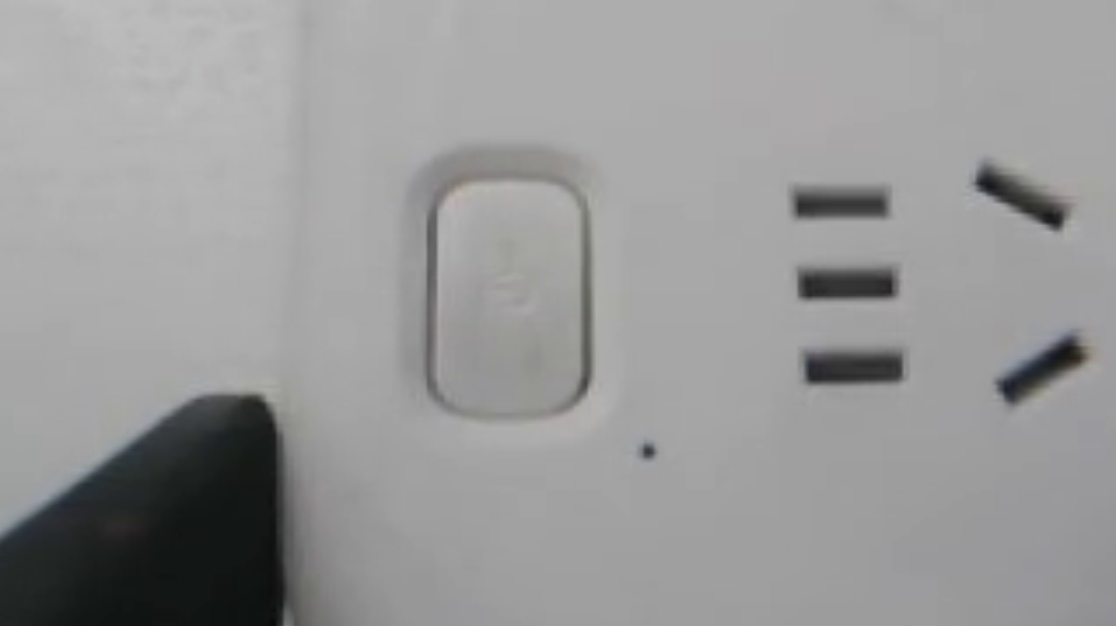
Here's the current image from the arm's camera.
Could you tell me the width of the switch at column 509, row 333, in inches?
0.4 inches.
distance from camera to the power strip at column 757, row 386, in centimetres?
11.8 centimetres.
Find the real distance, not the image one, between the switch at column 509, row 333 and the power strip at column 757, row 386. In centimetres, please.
1.7 centimetres.
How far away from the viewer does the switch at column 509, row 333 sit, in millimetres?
118 millimetres.
